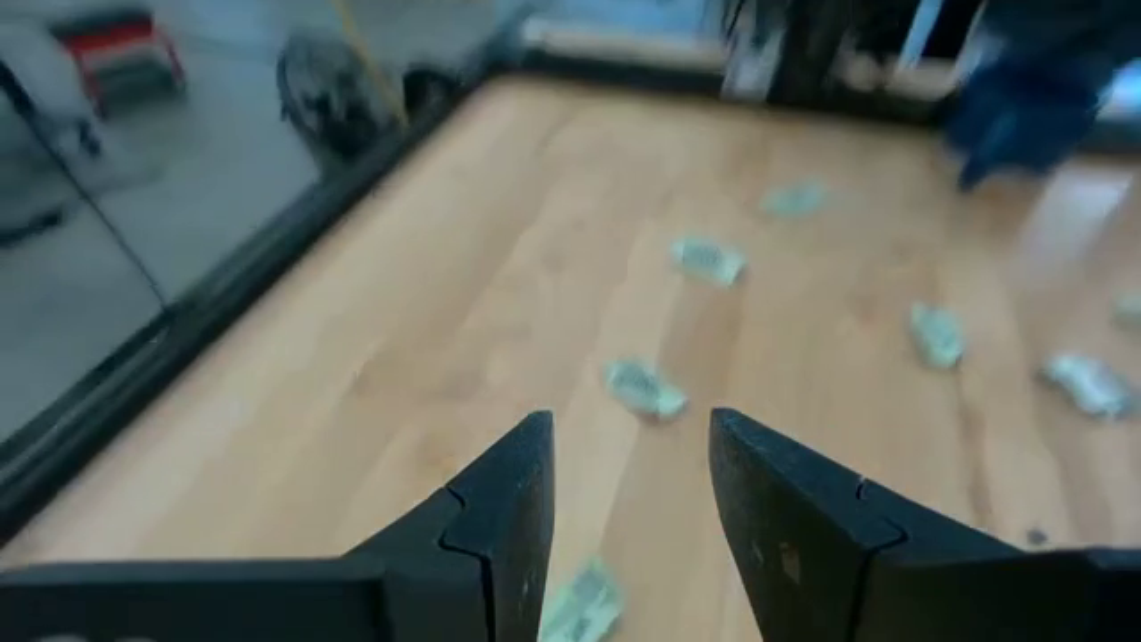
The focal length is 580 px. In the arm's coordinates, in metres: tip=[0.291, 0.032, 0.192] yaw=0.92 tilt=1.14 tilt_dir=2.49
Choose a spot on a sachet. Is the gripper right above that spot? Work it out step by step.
Sachet: at (644, 386)
Going straight down, the gripper lands: below the image
Error right in the image ≈ 0.036 m
Error up in the image ≈ 0.173 m
Image right, in the arm's axes = (cos(yaw), sin(yaw)) = (cos(0.92), sin(0.92)) = (0.606, 0.796)
Image up, in the arm's axes = (-sin(yaw), cos(yaw)) = (-0.796, 0.606)
Move = error right * image right + error up * image up = 0.036 * (0.606, 0.796) + 0.173 * (-0.796, 0.606) = (-0.116, 0.133) m
Target = tip + move = (0.291, 0.032) + (-0.116, 0.133) = (0.175, 0.165) m
Length of the move = sqrt((-0.116)^2 + 0.133^2) = 0.176 m
Lined up (within 0.02 m)? 0.176 >= 0.02, so no
